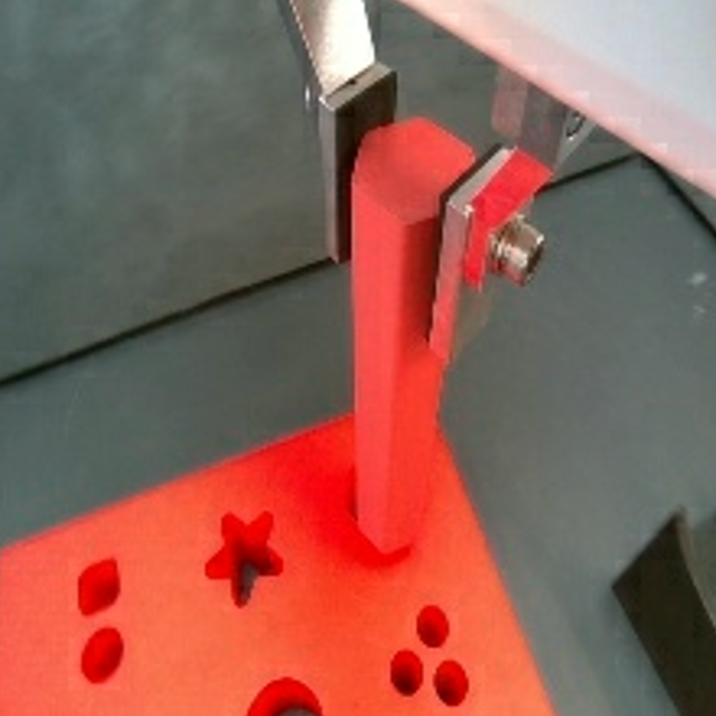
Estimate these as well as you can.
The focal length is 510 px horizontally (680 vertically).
From this vantage point, how far off is the spot at pixel x=63, y=34 in millimeters? A rough figure will do. Format: JSON
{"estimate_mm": 344}

From where the camera sits, does the spot at pixel x=30, y=619 lie nearer than the spot at pixel x=248, y=294? Format: JSON
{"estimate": true}

camera to the spot at pixel x=258, y=401 longer than camera to the spot at pixel x=694, y=633? Format: JSON
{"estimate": true}

What's the as-the-crow-flies distance from the spot at pixel x=248, y=294 to the spot at pixel x=639, y=688 in millimeters? A rough figure will do. Format: JSON
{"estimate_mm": 322}

Estimate the distance between the camera and the spot at pixel x=639, y=688. Measure in millimeters. A rough figure will do. Format: JSON
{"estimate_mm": 266}

Give the depth of the spot at pixel x=636, y=626 relative to the camera. Measure in millimeters. A rough figure will do. Format: JSON
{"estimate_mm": 277}

